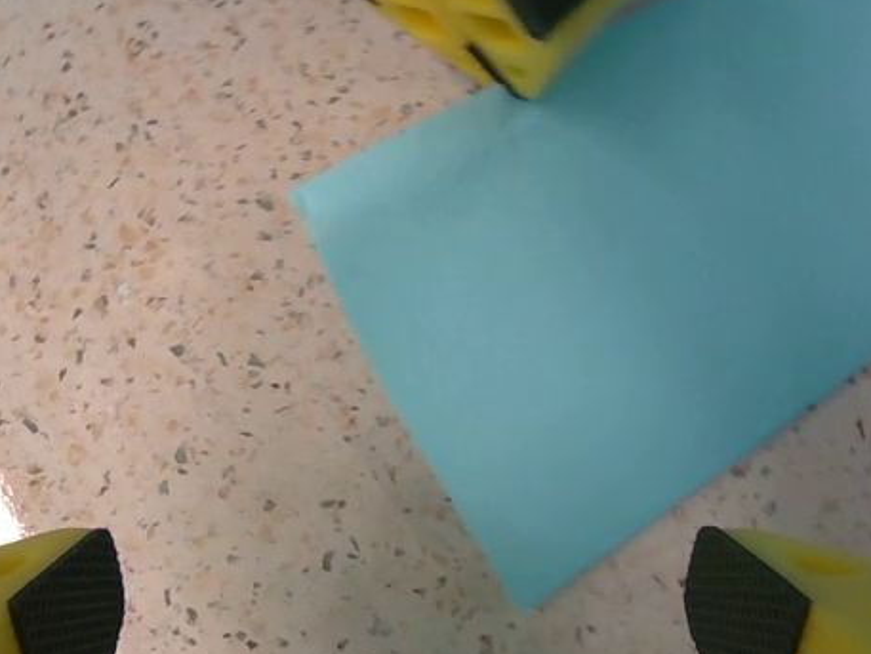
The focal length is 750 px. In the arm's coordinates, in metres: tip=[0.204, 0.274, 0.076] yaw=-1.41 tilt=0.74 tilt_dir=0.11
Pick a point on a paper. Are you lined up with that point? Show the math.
Paper: pixel (677, 264)
Where the gripper would land, going straight down: (388, 542)
Error right in the image: about 0.069 m
Error up in the image: about 0.062 m
Image right, in the arm's axes = (cos(yaw), sin(yaw)) = (cos(-1.41), sin(-1.41)) = (0.160, -0.987)
Image up, in the arm's axes = (-sin(yaw), cos(yaw)) = (0.987, 0.160)
Move = error right * image right + error up * image up = 0.069 * (0.160, -0.987) + 0.062 * (0.987, 0.160) = (0.072, -0.058) m
New position = tip + move = (0.204, 0.274) + (0.072, -0.058) = (0.276, 0.216) m
Distance to move = sqrt(0.072^2 + (-0.058)^2) = 0.092 m
Lined up (within 0.02 m)? 0.092 >= 0.02, so no
